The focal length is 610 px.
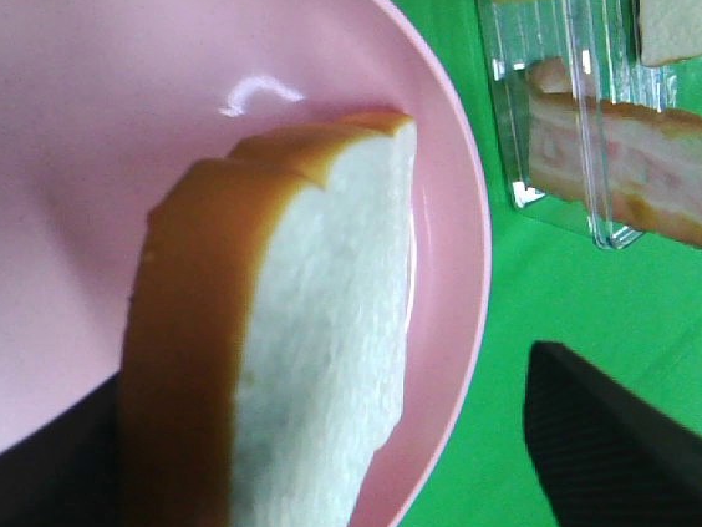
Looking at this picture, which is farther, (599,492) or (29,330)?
(29,330)

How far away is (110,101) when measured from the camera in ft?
0.507

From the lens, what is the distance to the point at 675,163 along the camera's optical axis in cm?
18.8

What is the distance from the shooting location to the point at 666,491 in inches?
2.94

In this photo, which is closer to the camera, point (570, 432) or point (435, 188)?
point (570, 432)

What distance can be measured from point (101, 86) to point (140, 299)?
0.095 m

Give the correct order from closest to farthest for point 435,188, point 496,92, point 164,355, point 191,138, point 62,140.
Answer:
point 164,355 → point 62,140 → point 191,138 → point 435,188 → point 496,92

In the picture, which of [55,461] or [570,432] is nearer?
[55,461]

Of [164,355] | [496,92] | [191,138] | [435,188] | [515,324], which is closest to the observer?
[164,355]

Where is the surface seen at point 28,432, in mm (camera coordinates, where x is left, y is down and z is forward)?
(85, 44, 165)

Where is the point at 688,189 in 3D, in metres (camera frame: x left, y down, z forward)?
(-0.102, -0.022, 0.187)

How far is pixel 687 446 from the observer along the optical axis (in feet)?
0.271

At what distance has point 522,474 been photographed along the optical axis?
31.3 cm

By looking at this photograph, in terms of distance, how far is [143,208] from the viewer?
0.171 metres

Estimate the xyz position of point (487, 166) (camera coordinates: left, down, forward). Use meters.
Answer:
(-0.057, -0.041, 0.255)

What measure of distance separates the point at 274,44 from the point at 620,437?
0.436ft

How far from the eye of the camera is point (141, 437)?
80 millimetres

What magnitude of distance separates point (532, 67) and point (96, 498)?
0.208m

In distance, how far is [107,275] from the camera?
169mm

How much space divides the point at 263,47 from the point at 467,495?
220 mm

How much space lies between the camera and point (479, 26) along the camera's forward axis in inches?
9.22

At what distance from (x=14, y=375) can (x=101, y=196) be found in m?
0.050

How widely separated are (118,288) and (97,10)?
0.238 feet
